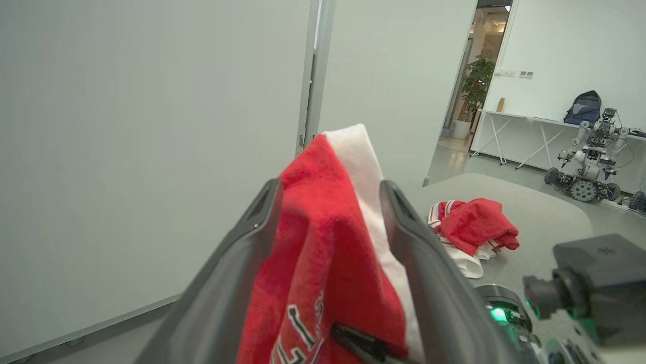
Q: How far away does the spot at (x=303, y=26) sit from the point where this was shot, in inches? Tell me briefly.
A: The distance between the lens and the spot at (x=303, y=26) is 25.3in.
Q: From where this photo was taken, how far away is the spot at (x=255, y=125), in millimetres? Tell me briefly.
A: The range from the camera to the spot at (x=255, y=125) is 641mm.
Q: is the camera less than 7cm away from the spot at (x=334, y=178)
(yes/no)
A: No.
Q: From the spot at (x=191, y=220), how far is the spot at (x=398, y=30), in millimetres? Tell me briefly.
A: The distance of the spot at (x=191, y=220) from the spot at (x=398, y=30) is about 916mm.
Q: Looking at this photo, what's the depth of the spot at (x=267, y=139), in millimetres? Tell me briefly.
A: From the lens, the spot at (x=267, y=139) is about 679mm away.
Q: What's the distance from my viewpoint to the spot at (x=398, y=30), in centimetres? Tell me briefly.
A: The range from the camera to the spot at (x=398, y=30) is 88.6cm.
